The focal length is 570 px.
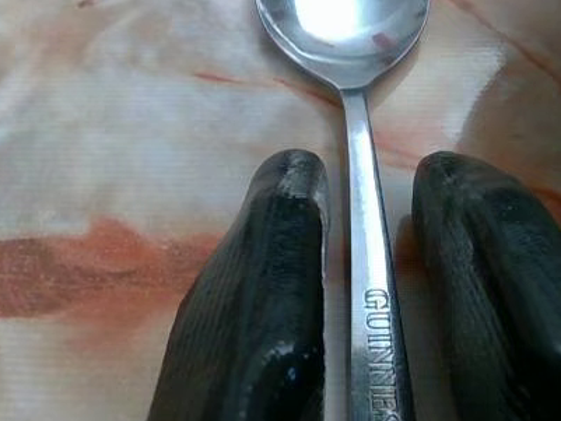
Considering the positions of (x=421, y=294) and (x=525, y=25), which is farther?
(x=525, y=25)

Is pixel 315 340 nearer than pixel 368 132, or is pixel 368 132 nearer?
pixel 315 340

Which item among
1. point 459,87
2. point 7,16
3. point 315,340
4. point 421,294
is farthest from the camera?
point 7,16

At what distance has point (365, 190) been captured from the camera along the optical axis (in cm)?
11.1

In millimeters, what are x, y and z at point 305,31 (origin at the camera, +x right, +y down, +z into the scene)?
(6, -44, 135)

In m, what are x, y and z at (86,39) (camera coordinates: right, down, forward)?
(-0.049, -0.043, 0.138)

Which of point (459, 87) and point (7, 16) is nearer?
point (459, 87)

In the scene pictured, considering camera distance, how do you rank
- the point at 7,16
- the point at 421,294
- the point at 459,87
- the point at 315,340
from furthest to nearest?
the point at 7,16
the point at 459,87
the point at 421,294
the point at 315,340

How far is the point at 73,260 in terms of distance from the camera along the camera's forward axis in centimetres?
10.9

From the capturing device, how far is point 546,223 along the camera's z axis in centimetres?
7.3

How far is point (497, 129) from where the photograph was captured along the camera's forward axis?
11.7 cm

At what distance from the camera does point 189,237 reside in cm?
10.9

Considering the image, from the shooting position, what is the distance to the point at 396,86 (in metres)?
0.12

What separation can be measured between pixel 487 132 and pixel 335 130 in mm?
32

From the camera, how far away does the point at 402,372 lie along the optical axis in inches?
3.40

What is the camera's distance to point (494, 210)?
76mm

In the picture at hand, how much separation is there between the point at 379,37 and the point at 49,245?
0.289ft

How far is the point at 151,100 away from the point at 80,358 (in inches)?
2.28

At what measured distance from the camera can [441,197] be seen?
0.300ft

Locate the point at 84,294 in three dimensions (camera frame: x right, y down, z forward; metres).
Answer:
(-0.036, 0.015, 0.105)
